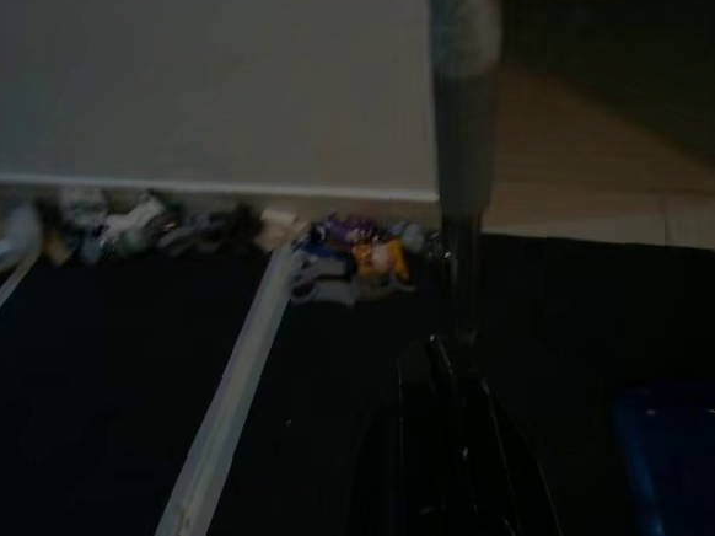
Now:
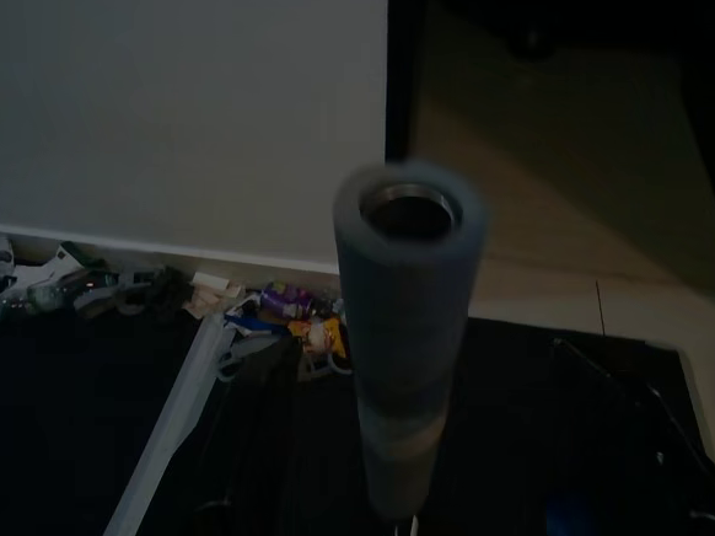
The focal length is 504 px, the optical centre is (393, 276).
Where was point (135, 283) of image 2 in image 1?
[211, 222]
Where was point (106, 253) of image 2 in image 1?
[183, 197]
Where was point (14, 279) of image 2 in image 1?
[106, 227]
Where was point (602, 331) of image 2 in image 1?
[666, 243]
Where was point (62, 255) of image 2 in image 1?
[147, 200]
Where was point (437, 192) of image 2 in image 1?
moved
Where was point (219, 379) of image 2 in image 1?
[291, 300]
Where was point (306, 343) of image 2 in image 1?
[370, 264]
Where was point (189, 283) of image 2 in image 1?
[259, 219]
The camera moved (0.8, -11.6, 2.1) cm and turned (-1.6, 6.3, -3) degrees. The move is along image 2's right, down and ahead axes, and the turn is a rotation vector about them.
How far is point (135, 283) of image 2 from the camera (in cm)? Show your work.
In image 1: (211, 222)
Lens distortion: small
Corrected for the turn = (211, 222) rotated by (1.6, -6.3, 3) degrees = (148, 193)
Parallax in y = 193 - 283 = -90 px
Pixels from centre = 193 - 276 = -83 px
Depth = (focal length * move down - pixels from centre * move ahead) / parallax = (504 * (-11.6) - (-83) * 2.1) / (-90) = (-5846.4 - (-174.3)) / (-90) = -5672.1 / (-90) = 63.0 cm
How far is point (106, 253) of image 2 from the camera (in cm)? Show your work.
In image 1: (183, 197)
Lens distortion: small
Corrected for the turn = (183, 197) rotated by (1.6, -6.3, 3) degrees = (118, 165)
Parallax in y = 165 - 253 = -88 px
Pixels from centre = 165 - 276 = -111 px
Depth = (focal length * move down - pixels from centre * move ahead) / parallax = (504 * (-11.6) - (-111) * 2.1) / (-88) = (-5846.4 - (-233.1)) / (-88) = -5613.3 / (-88) = 63.8 cm
